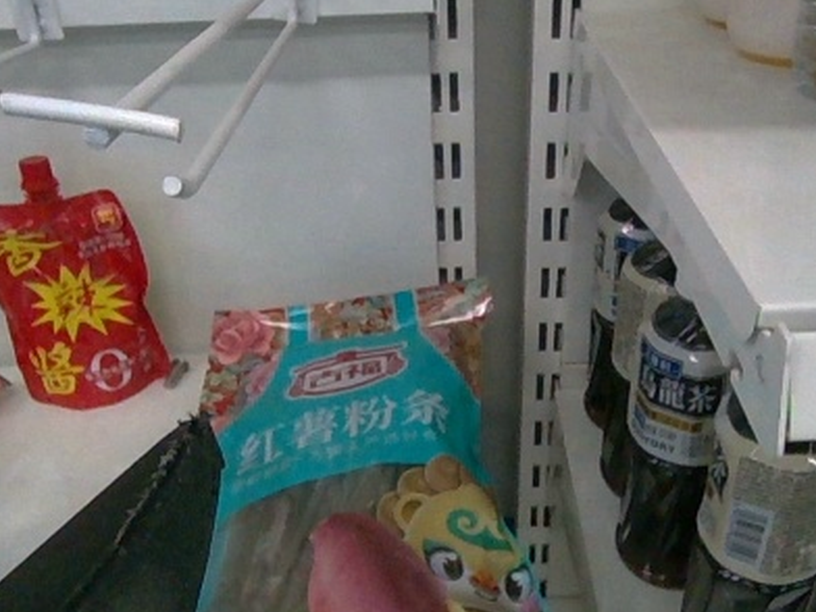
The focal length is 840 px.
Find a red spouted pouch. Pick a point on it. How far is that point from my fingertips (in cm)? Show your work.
Where the fingertips would meet: pixel (558, 457), depth ≈ 10.0 cm
Red spouted pouch: pixel (59, 257), depth ≈ 52.1 cm
Forward = object depth − fingertip depth = 52.1 − 10.0 = 42.1 cm
Right of the fingertips ≈ -27.5 cm
Down from the fingertips ≈ -3.0 cm
Distance = √(forward² + right² + down²) = √(42.1² + (-27.5)² + (-3.0)²) = 50.4 cm
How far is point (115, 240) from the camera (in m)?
0.530
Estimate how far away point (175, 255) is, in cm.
58.4
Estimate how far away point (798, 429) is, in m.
0.221
